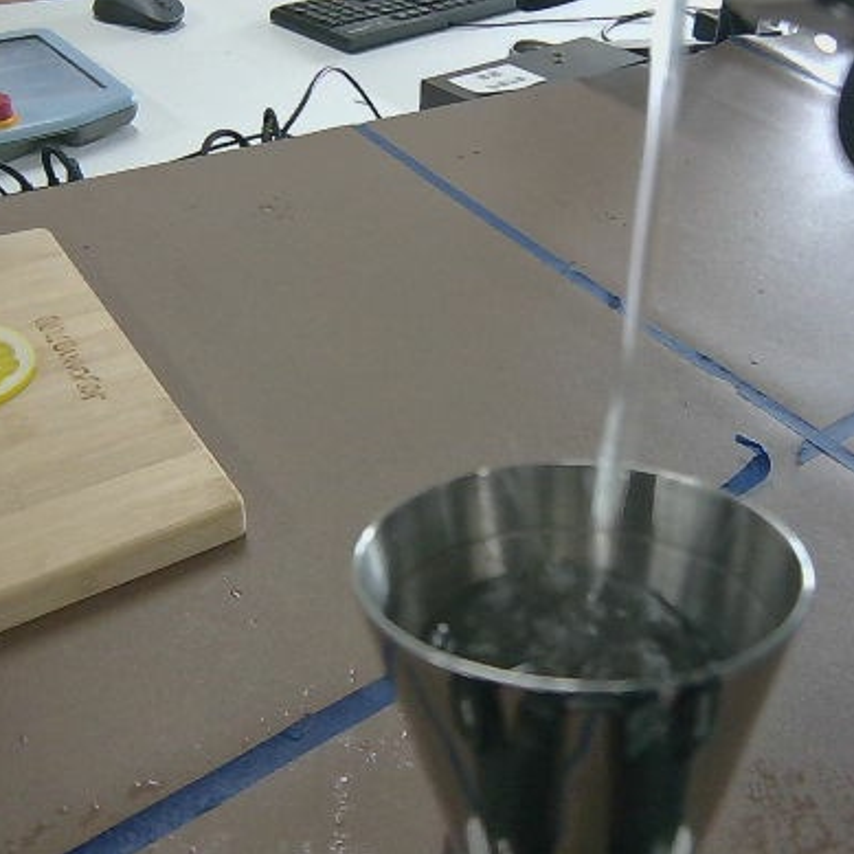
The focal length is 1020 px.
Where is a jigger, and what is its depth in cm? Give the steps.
Pixel: (600, 749)
Endpoints: (385, 660), (778, 660)
Span in the image = 778 - 385 = 393 px
True span: about 4.0 cm
Depth = focal length * true span / span in the image = 1020 * 4.0 / 393 = 10.4 cm
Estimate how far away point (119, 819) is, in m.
0.286
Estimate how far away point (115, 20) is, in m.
1.147
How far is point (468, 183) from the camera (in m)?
0.649
